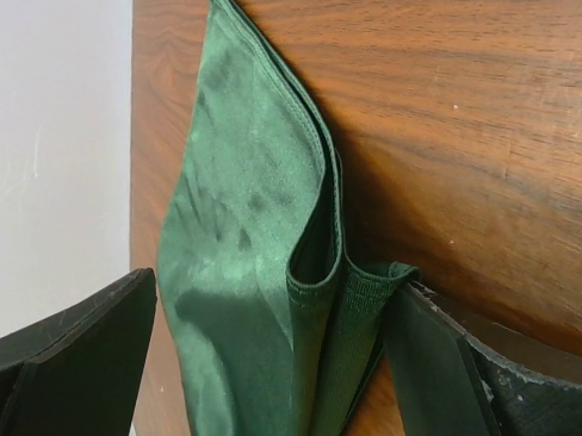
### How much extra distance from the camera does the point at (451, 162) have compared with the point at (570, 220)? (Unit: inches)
1.1

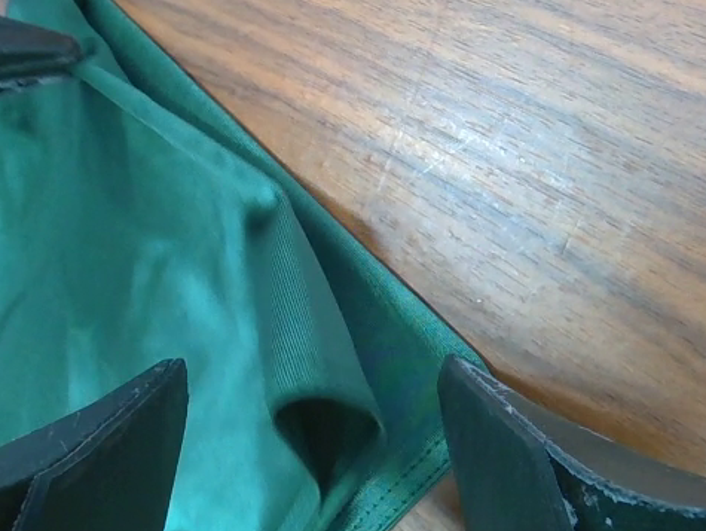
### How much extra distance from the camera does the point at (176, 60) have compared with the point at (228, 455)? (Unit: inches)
1.3

